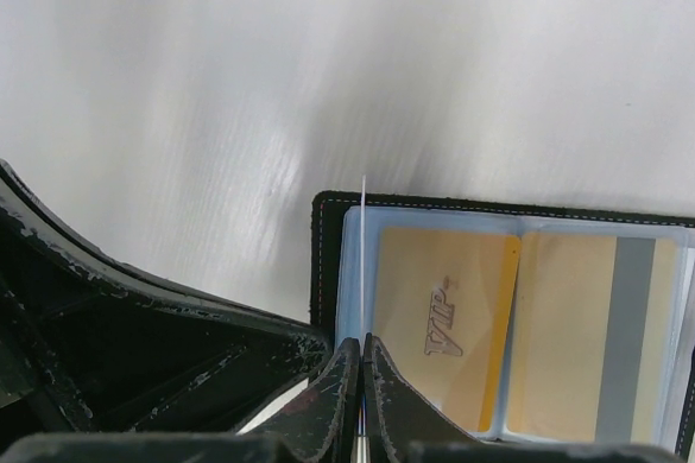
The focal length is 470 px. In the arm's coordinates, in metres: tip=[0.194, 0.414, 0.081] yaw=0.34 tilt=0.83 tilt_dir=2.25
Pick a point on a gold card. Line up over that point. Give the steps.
Gold card: pixel (444, 286)
Going straight down, the gripper lands at: (397, 326)
Offset right in the picture ≈ 0.016 m
Offset up in the picture ≈ 0.016 m
Picture right, in the arm's axes = (cos(yaw), sin(yaw)) = (cos(0.34), sin(0.34)) = (0.943, 0.333)
Picture up, in the arm's axes = (-sin(yaw), cos(yaw)) = (-0.333, 0.943)
Move = offset right × picture right + offset up × picture up = 0.016 × (0.943, 0.333) + 0.016 × (-0.333, 0.943) = (0.010, 0.020) m
New position = tip + move = (0.194, 0.414) + (0.010, 0.020) = (0.204, 0.434) m
Length of the move = √(0.010² + 0.020²) = 0.022 m
Lined up before the move (within 0.02 m)? 0.022 ≥ 0.02, so no
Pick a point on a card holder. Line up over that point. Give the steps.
Card holder: pixel (669, 259)
Going straight down, the gripper lands at: (397, 326)
Offset right in the picture ≈ 0.098 m
Offset up in the picture ≈ 0.028 m
Picture right, in the arm's axes = (cos(yaw), sin(yaw)) = (cos(0.34), sin(0.34)) = (0.943, 0.333)
Picture up, in the arm's axes = (-sin(yaw), cos(yaw)) = (-0.333, 0.943)
Move = offset right × picture right + offset up × picture up = 0.098 × (0.943, 0.333) + 0.028 × (-0.333, 0.943) = (0.083, 0.059) m
New position = tip + move = (0.194, 0.414) + (0.083, 0.059) = (0.277, 0.473) m
Length of the move = √(0.083² + 0.059²) = 0.102 m
Lined up before the move (within 0.02 m)? 0.102 ≥ 0.02, so no
